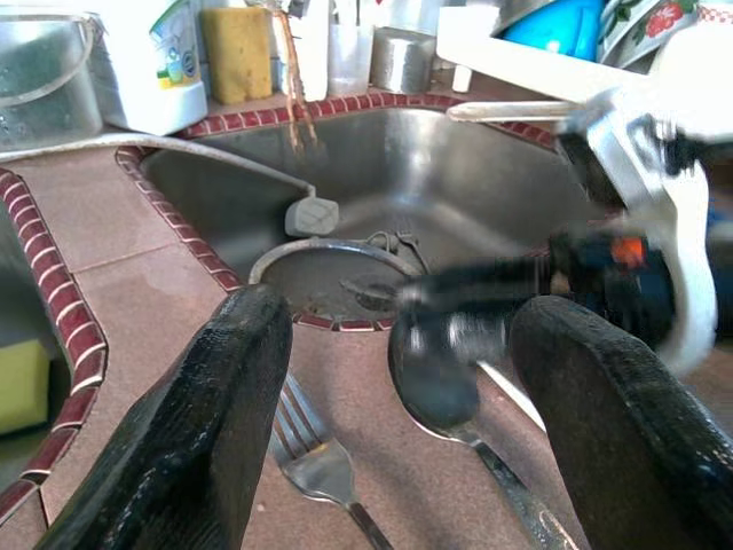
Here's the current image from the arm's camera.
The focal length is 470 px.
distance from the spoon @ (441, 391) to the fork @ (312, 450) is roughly 6.0 cm
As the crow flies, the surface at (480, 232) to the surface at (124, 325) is 47.3 cm.
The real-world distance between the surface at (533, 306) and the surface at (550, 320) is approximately 0.9 cm.
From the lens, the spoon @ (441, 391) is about 19.7 cm away.
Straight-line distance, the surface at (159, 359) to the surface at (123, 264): 8.6 cm.
